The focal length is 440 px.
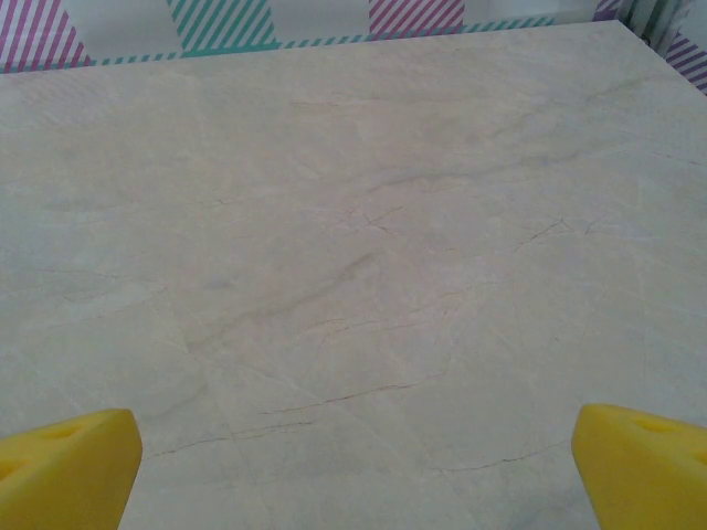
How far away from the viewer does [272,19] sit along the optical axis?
0.389m

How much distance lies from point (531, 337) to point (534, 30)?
309 mm

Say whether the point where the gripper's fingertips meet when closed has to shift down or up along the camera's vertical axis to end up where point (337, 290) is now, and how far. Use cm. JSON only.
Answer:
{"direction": "up", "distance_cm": 2.4}

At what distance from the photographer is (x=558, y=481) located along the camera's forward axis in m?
0.146

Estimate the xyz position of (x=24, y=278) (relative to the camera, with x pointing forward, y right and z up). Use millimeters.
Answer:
(219, -165, -6)

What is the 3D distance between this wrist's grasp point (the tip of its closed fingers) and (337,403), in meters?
0.078

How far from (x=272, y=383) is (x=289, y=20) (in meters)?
0.346

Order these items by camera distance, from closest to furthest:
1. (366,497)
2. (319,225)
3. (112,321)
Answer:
(366,497) < (112,321) < (319,225)

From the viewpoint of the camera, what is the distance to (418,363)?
0.177 metres

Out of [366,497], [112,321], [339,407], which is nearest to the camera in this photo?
[366,497]

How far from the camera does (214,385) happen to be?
6.92 inches

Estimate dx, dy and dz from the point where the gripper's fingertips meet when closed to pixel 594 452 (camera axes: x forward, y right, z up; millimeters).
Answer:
(-6, 48, -2)

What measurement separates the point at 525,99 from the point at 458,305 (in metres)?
0.185

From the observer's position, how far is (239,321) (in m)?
0.195

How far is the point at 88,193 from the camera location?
0.260m

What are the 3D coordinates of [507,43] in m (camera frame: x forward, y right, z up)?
(0.355, 0.132, 0.184)

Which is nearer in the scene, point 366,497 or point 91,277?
point 366,497

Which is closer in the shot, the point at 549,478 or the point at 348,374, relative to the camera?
the point at 549,478

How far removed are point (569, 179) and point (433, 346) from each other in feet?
0.448

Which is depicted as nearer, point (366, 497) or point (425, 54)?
point (366, 497)

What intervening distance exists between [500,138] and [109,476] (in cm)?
26.6

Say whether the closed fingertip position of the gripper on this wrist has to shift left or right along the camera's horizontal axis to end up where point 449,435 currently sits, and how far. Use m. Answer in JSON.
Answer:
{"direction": "right", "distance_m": 0.035}

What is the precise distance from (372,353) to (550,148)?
0.176 meters

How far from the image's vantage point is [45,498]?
0.068 meters

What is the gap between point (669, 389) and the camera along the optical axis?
16.4cm

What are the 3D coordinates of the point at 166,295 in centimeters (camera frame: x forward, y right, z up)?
(20.7, -8.7, -1.4)

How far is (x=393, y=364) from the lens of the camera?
0.581 feet
